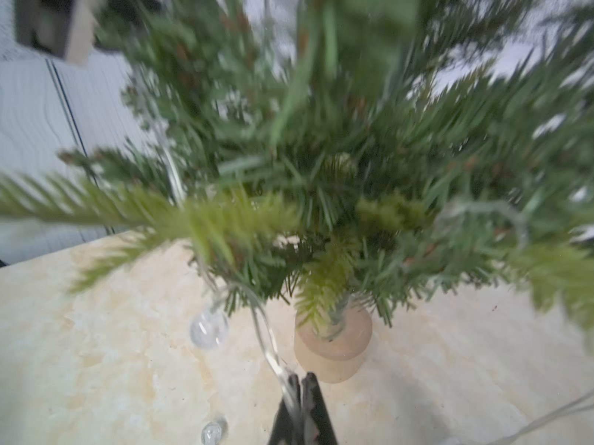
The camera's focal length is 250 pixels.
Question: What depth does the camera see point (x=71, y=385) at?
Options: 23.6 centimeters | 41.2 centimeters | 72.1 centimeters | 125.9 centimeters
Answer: 23.6 centimeters

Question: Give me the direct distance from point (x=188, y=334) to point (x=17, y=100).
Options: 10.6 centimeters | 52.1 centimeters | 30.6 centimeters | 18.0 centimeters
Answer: 30.6 centimeters

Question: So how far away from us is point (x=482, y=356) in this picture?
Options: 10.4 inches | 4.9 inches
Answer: 10.4 inches

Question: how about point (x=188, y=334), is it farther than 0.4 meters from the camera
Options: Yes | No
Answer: No

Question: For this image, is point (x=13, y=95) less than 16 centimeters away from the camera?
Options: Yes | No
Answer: No

